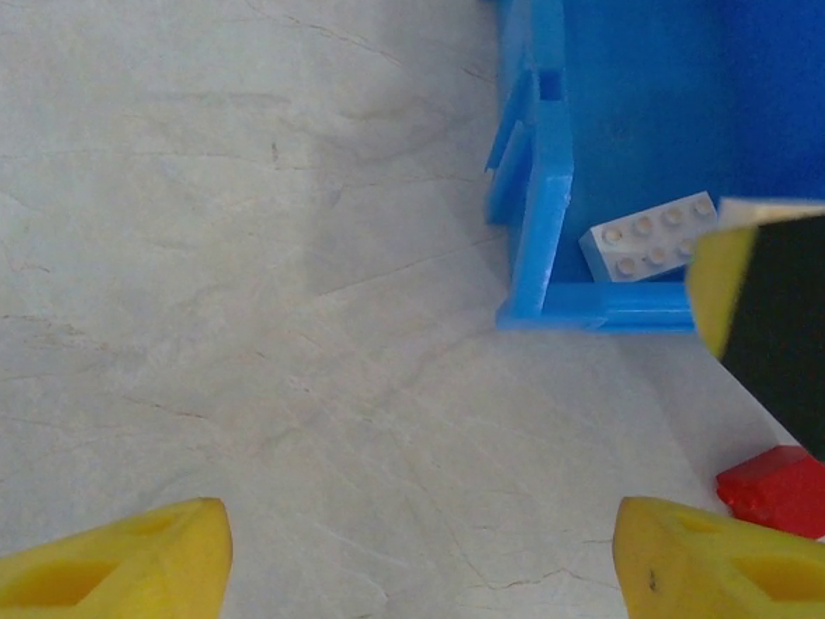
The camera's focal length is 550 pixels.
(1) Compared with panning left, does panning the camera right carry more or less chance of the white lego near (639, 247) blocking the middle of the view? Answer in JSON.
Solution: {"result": "more"}
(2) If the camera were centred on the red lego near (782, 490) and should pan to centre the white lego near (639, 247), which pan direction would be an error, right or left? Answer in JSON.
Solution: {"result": "right"}
